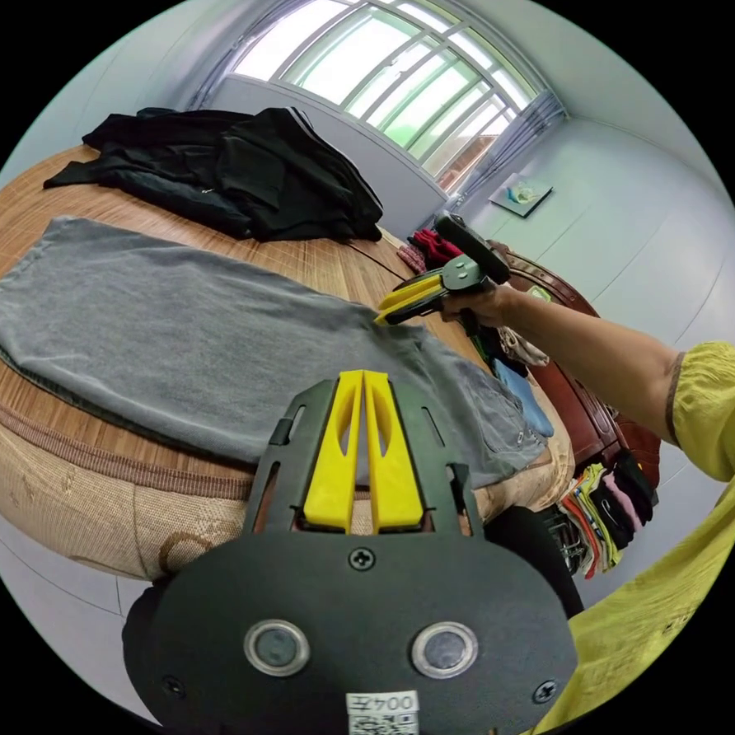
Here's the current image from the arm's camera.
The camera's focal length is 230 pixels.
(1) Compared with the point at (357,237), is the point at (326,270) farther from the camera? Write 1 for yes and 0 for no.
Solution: 0
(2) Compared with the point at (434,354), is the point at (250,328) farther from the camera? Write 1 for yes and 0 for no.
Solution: 0
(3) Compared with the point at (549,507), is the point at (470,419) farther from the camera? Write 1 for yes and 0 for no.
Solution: 0
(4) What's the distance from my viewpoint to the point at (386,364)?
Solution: About 0.49m
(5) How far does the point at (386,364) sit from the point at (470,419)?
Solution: About 0.29m
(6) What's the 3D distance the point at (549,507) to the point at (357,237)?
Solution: About 1.86m
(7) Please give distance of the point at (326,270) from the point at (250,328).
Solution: About 0.43m
